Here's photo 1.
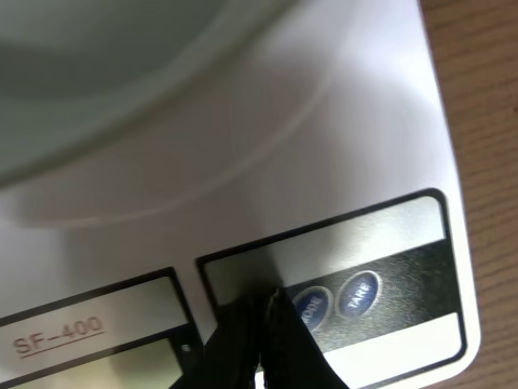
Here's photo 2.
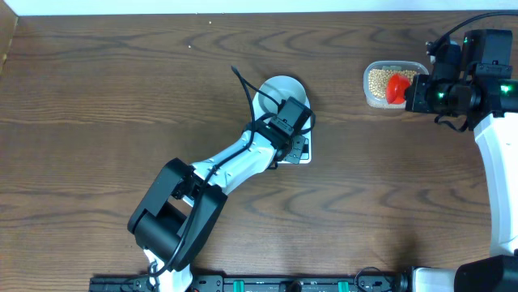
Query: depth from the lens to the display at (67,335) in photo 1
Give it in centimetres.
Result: ~9.2 cm
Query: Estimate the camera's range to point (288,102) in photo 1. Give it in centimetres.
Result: ~8.7 cm
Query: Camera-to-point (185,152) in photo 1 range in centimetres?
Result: ~8.7 cm
